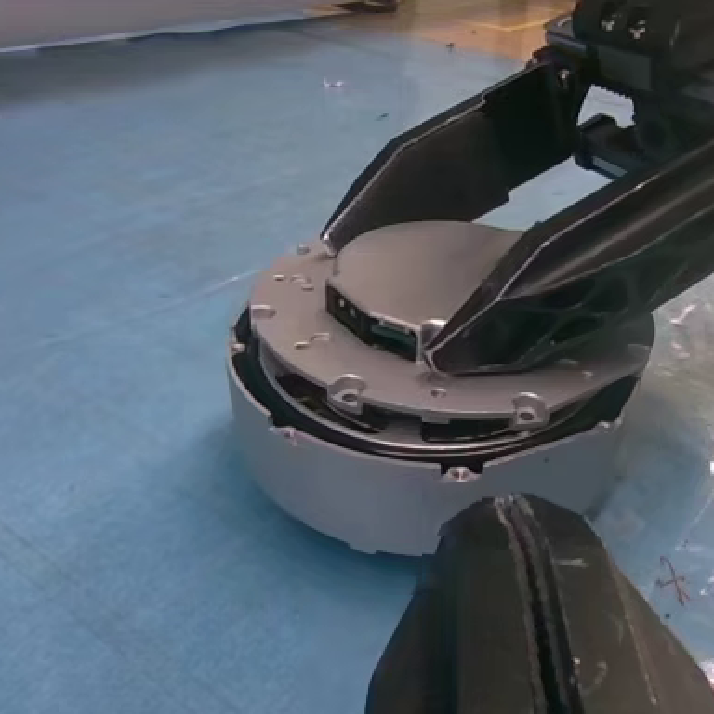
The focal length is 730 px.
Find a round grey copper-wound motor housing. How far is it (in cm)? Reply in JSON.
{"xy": [370, 445], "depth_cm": 13.3}
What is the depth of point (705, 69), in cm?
14.0
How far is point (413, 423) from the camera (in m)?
0.14
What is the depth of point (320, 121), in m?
0.42
